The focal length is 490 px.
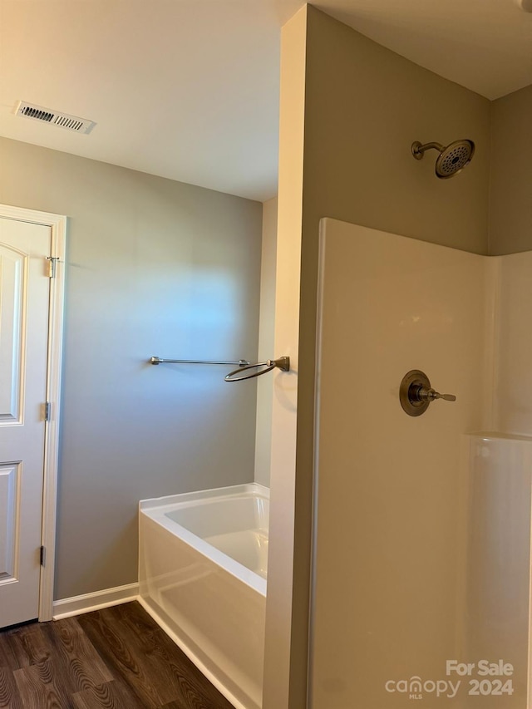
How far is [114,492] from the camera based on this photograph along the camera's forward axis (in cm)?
264

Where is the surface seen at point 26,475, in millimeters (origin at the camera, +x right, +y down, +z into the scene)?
(-1180, 593, 2389)

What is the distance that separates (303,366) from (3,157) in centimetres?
192

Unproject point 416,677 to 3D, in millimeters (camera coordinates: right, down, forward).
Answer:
(512, 1098, 1647)

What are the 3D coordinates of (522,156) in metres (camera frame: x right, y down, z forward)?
(0.96, -0.74, 1.82)

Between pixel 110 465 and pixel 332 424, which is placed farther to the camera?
pixel 110 465

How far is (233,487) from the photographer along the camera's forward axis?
311cm

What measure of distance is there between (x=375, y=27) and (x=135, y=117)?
108cm

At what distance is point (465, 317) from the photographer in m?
1.82

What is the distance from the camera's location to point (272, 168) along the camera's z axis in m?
2.62

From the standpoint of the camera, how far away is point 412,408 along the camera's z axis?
164 centimetres

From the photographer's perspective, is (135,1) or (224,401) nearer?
(135,1)

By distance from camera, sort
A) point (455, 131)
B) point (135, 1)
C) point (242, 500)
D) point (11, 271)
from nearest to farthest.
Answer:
1. point (135, 1)
2. point (455, 131)
3. point (11, 271)
4. point (242, 500)

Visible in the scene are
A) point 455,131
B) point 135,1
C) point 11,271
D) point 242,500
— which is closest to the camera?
point 135,1

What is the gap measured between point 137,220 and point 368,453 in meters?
1.90

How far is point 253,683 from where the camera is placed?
5.89ft

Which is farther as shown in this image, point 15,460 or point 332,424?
point 15,460

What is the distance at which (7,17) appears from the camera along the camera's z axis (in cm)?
152

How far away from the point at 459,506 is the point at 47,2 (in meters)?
2.13

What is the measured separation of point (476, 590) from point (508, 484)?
41cm

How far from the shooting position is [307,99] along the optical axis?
4.68 ft

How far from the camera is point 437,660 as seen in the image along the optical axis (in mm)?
1714

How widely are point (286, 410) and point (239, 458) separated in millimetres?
1800
